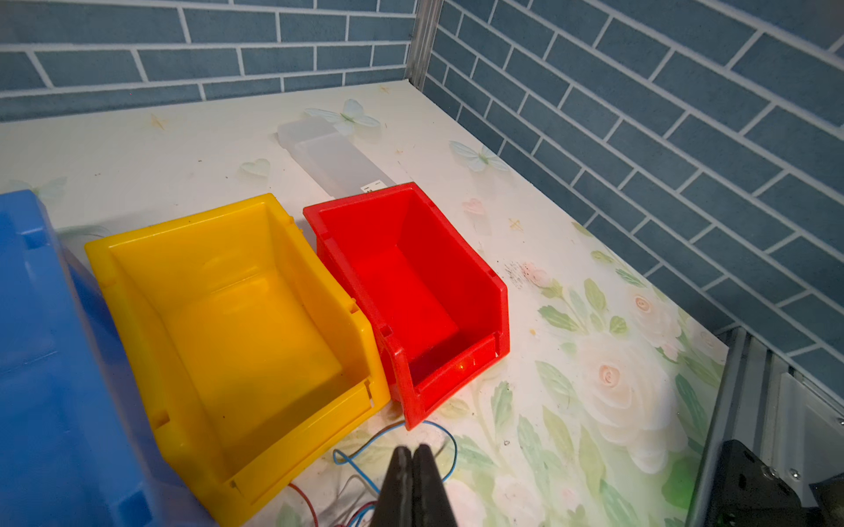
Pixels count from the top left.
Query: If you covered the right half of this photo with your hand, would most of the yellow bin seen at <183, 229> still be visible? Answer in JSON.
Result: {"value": "yes"}
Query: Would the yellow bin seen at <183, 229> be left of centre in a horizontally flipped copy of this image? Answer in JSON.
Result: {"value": "no"}
